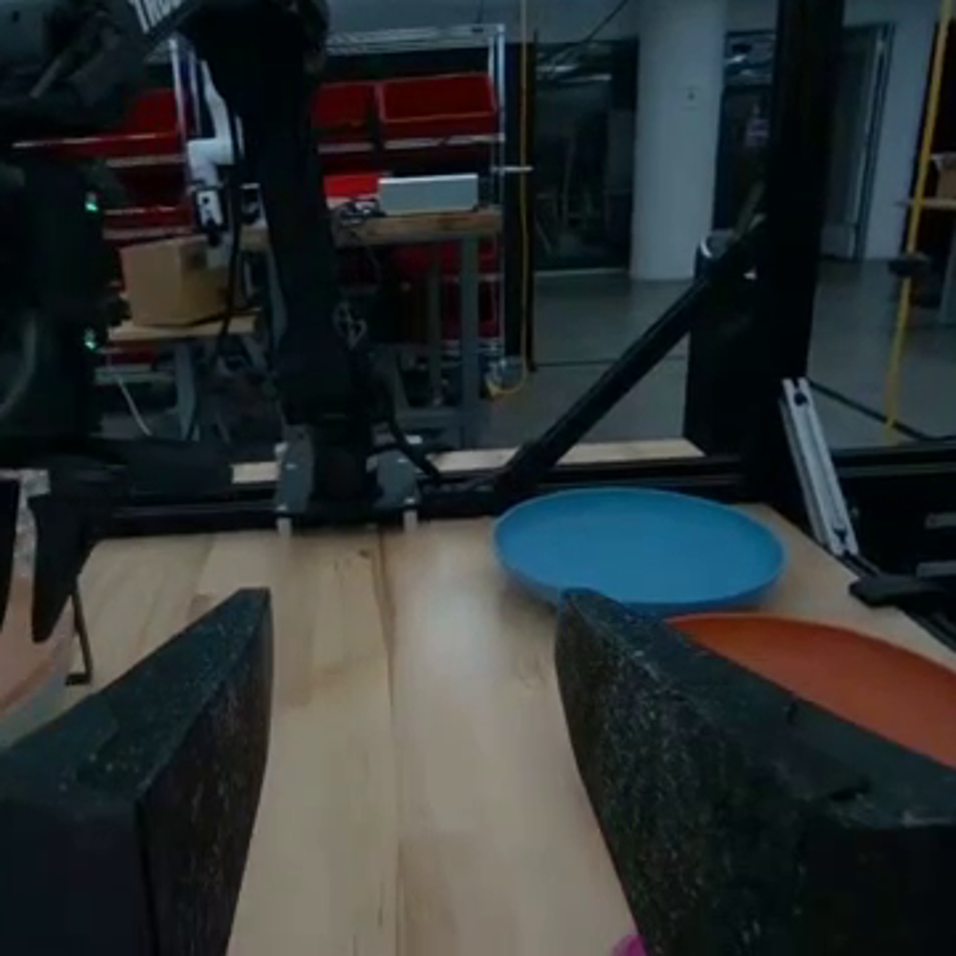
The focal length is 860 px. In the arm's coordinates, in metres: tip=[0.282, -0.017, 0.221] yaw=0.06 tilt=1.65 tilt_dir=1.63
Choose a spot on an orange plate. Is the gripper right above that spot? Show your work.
Orange plate: at (880, 686)
Where the gripper would land: below the picture
Offset right in the picture ≈ 0.259 m
Offset up in the picture ≈ 0.310 m
Picture right, in the arm's axes = (cos(yaw), sin(yaw)) = (cos(0.06), sin(0.06)) = (0.998, 0.060)
Picture up, in the arm's axes = (-sin(yaw), cos(yaw)) = (-0.060, 0.998)
Move = offset right · picture right + offset up · picture up = 0.259 · (0.998, 0.060) + 0.310 · (-0.060, 0.998) = (0.240, 0.325) m
Goal = tip + move = (0.282, -0.017) + (0.240, 0.325) = (0.522, 0.308) m
Distance to move = √(0.240² + 0.325²) = 0.404 m
Lined up (within 0.02 m)? 0.404 ≥ 0.02, so no
